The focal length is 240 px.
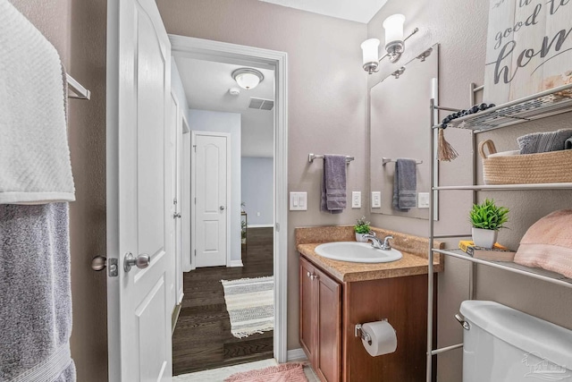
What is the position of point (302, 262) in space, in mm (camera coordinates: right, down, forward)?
(116, 500, 1699)

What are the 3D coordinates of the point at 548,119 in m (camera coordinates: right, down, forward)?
(0.95, -0.26, 0.88)

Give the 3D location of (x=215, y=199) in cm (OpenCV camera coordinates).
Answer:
(-110, 13, 381)

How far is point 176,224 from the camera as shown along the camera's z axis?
8.82 ft

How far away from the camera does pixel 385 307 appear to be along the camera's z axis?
1.20m

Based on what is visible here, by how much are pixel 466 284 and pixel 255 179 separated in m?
7.83

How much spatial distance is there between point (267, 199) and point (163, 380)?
300 inches

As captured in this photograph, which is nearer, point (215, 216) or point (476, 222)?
point (476, 222)

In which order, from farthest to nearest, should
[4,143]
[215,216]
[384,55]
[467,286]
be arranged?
1. [215,216]
2. [384,55]
3. [467,286]
4. [4,143]

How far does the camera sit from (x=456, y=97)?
122 cm

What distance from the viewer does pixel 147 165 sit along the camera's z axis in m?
1.06

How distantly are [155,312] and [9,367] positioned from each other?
2.75 feet

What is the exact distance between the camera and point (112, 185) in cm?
77

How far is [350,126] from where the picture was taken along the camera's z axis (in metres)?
1.90

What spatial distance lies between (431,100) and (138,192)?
4.08 ft

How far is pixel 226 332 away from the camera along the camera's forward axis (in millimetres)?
2082

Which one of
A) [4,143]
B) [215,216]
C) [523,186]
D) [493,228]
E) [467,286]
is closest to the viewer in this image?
[4,143]

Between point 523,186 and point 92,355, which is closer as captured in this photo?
point 523,186

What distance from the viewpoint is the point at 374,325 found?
1.10m

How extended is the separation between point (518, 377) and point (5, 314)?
4.15 ft

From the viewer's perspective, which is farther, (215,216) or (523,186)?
(215,216)

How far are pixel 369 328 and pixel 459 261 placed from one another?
550mm

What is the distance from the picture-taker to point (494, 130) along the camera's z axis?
1.05 metres
